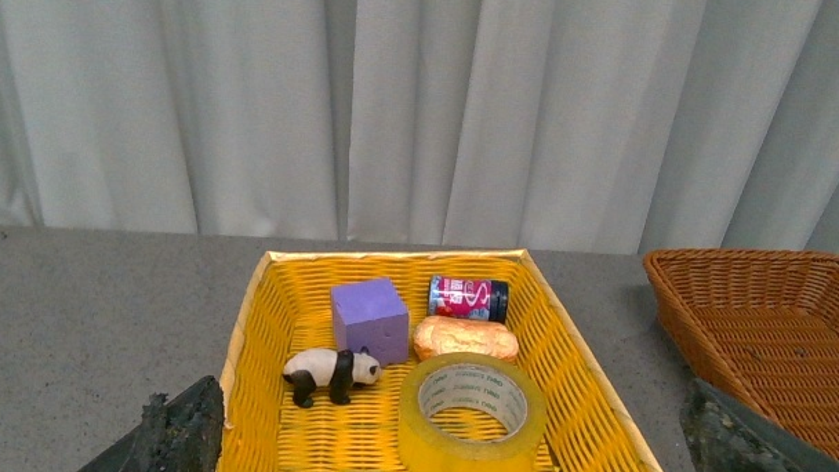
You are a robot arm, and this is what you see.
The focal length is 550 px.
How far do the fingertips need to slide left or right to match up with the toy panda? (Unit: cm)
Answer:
7.9 cm left
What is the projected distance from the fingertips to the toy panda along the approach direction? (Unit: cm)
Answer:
28.3 cm
